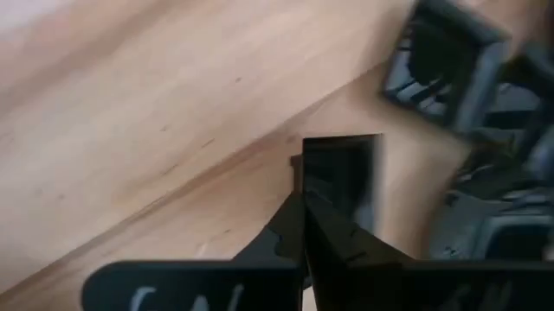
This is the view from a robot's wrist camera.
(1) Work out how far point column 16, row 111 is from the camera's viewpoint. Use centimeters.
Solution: 11.8
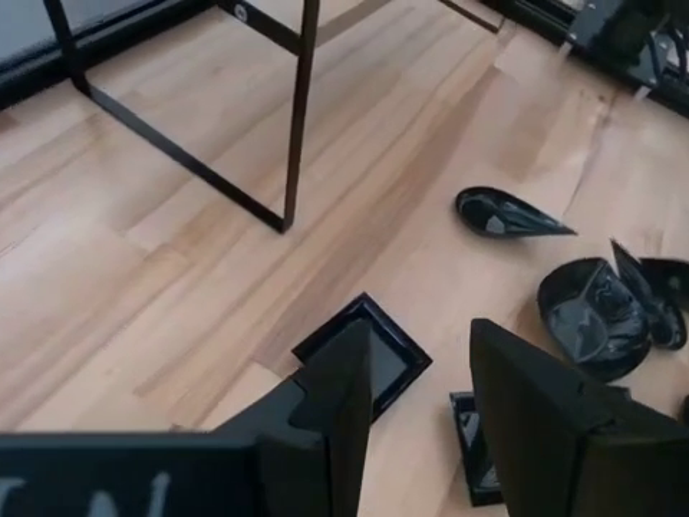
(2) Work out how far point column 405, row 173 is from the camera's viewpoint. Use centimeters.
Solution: 38.7
